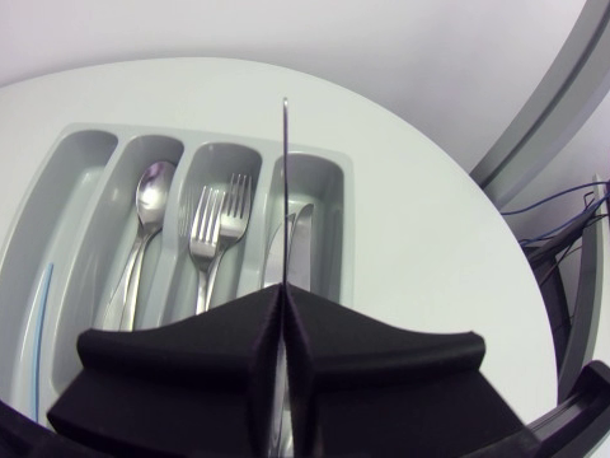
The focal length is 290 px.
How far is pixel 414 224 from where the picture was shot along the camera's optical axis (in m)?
0.287

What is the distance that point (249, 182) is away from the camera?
0.241m

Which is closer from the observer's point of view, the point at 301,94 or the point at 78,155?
the point at 78,155

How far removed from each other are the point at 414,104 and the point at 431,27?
0.170 meters

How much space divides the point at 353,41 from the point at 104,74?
0.407m

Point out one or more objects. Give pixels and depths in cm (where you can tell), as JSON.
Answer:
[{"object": "thin blue stick", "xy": [42, 305]}, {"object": "spoon", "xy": [145, 202], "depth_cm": 22.1}, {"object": "table knife", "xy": [286, 191]}]

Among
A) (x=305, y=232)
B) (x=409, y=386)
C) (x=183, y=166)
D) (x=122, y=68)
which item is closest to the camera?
(x=409, y=386)

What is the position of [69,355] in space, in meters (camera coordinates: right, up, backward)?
(-0.167, -0.095, -0.141)

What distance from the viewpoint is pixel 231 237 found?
235mm

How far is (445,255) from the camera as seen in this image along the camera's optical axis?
275mm

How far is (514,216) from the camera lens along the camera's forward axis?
0.732 meters

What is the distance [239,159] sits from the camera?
230 millimetres

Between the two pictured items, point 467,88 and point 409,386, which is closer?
point 409,386

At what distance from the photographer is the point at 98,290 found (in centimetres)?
18.6

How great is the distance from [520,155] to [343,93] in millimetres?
258

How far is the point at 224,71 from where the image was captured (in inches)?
14.14

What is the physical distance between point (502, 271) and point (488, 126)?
41.6 cm

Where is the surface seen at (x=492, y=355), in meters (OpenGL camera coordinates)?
(0.193, -0.131, -0.229)
